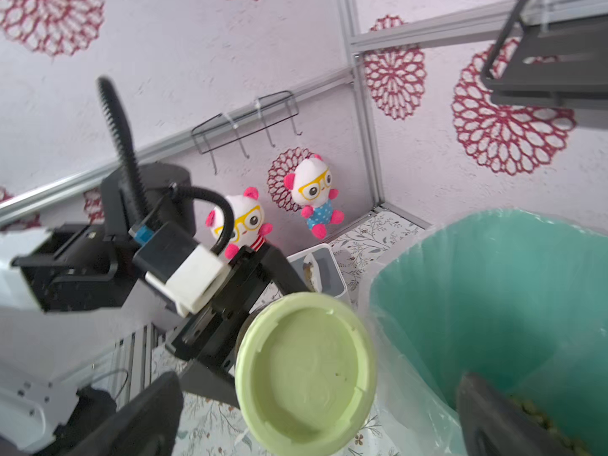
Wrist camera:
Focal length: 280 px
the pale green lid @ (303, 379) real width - 7.3 cm
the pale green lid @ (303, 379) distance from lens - 15.0 cm
